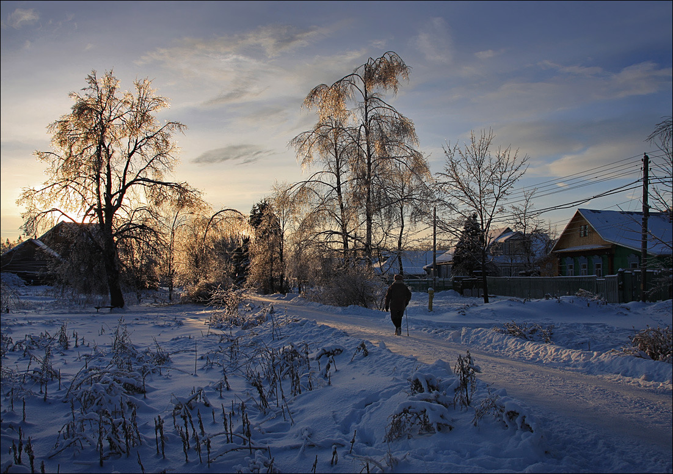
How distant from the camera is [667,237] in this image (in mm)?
3500

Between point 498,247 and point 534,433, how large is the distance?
34.8 meters

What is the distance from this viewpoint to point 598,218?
32844 millimetres

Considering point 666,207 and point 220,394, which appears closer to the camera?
point 666,207

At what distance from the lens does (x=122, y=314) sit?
17969mm

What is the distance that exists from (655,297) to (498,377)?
28.8 feet

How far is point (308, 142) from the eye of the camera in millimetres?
22688

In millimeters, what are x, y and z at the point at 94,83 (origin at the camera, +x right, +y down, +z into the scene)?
(-11494, -7261, 19875)

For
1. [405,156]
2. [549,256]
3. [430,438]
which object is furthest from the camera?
[549,256]

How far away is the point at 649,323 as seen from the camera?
245 inches

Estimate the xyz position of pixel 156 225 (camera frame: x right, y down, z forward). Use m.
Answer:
(-9.09, -0.57, 21.17)

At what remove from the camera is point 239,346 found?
32.6 ft

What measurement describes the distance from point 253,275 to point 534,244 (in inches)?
1339

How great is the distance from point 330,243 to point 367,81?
8768 millimetres

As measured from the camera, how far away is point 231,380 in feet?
23.6

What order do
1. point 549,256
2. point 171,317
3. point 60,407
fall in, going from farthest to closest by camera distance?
point 549,256, point 171,317, point 60,407

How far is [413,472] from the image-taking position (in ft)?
11.5

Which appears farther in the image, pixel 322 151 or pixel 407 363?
pixel 322 151

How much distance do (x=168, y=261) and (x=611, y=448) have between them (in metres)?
21.4

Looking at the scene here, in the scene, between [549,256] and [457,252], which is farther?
[549,256]

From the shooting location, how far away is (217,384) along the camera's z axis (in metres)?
6.60

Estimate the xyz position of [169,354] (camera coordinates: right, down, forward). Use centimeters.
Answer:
(-358, 252, 897)

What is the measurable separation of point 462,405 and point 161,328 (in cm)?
1179
